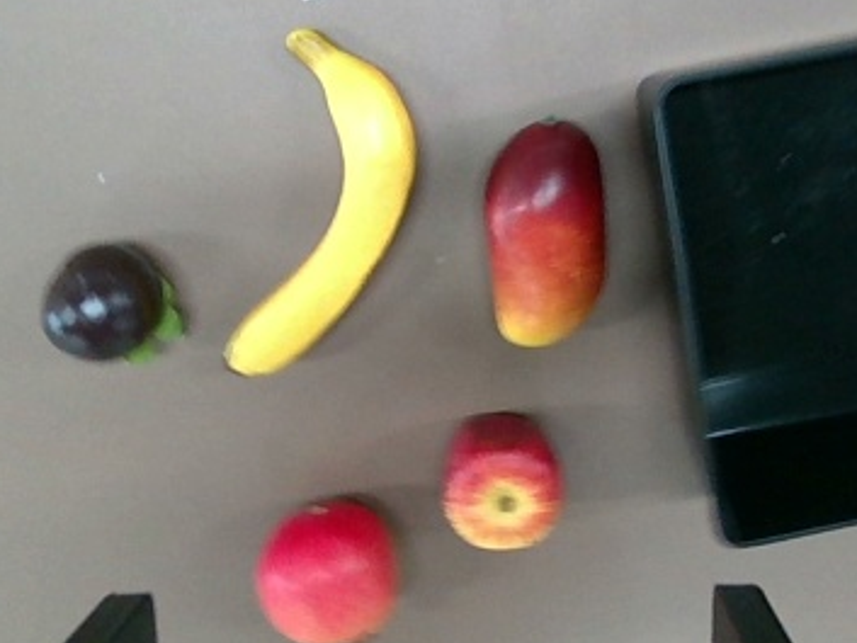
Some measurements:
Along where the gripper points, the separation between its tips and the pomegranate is 33.4 centimeters.
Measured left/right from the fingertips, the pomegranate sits 8.3 centimeters to the left.
